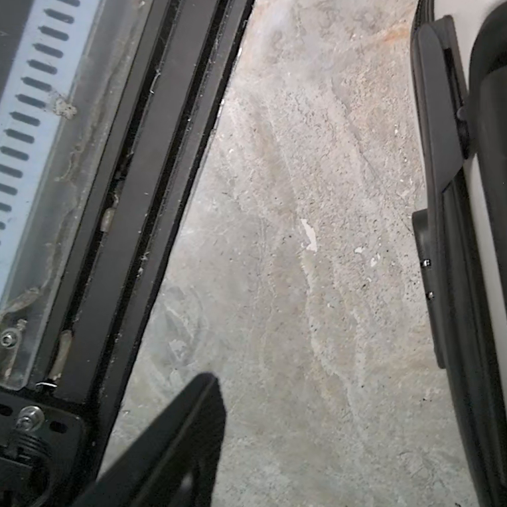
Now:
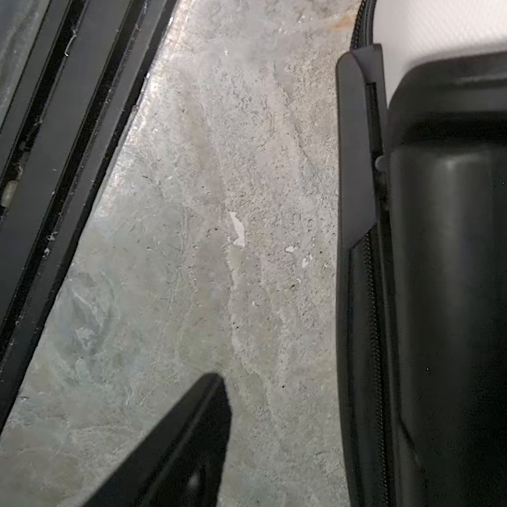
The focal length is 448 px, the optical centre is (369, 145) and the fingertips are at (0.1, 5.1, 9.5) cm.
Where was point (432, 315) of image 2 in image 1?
out of view
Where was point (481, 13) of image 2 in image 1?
out of view
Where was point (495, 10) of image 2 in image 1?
out of view
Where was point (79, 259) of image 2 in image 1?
[170, 275]
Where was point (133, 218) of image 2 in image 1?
[216, 232]
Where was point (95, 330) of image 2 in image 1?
[187, 342]
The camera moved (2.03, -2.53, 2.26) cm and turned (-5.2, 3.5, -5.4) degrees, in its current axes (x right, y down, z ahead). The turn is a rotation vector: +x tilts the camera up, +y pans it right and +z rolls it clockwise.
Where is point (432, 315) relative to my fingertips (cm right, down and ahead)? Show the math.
Same point in image 1: out of view, so can't triangulate
Depth ≈ 7.9 cm
Right of the camera ≈ 1.1 cm
Down from the camera ≈ 2.8 cm
From the fingertips = (right, down, depth) - fingertips = (1.1, 2.8, 7.9) - (0.1, 5.1, 9.5) = (1.0, -2.3, -1.6) cm
Between the fingers? no
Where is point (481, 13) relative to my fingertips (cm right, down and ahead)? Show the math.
Same point in image 1: out of view, so can't triangulate
Depth ≈ 8.9 cm
Right of the camera ≈ 2.2 cm
Down from the camera ≈ -2.4 cm
From the fingertips = (right, down, depth) - fingertips = (2.2, -2.4, 8.9) - (0.1, 5.1, 9.5) = (2.1, -7.5, -0.6) cm
Between the fingers? no
